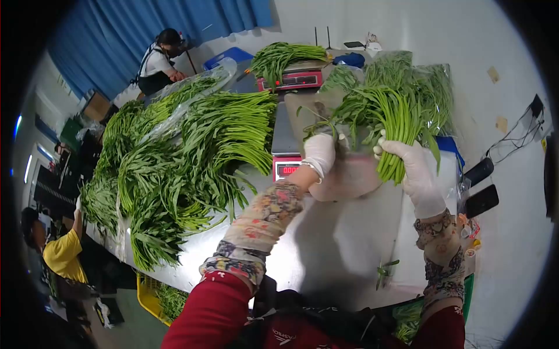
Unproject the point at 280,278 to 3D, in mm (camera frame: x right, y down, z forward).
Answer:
(-14, 296, 465)

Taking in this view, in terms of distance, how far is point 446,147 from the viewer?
477 mm

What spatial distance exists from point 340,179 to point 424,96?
511 millimetres

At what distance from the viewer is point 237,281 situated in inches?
7.39

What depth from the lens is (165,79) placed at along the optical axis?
160.7 centimetres

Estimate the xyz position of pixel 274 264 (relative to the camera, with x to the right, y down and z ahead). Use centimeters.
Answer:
(-3.1, 25.8, 48.5)

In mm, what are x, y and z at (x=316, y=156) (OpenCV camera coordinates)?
(67, -44, 375)

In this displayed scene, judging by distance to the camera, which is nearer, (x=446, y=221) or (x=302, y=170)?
(x=446, y=221)

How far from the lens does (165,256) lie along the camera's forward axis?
0.513 m

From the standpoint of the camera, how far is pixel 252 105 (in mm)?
601

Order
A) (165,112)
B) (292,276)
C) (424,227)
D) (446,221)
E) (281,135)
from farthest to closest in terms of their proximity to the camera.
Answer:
(165,112)
(281,135)
(292,276)
(424,227)
(446,221)

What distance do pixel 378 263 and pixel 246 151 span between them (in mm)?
550

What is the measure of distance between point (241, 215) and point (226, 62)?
1020mm

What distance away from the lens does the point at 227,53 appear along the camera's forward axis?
157.1cm

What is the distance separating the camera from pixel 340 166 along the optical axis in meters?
0.467

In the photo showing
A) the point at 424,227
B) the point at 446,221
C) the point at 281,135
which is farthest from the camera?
the point at 281,135

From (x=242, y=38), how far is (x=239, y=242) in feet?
7.004

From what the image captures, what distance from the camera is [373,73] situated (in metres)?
0.590

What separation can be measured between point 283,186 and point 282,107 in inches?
14.12

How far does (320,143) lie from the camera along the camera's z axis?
1.246 ft

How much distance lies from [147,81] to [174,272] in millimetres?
2046

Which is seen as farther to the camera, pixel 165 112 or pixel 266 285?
pixel 165 112

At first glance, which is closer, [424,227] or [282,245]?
[424,227]
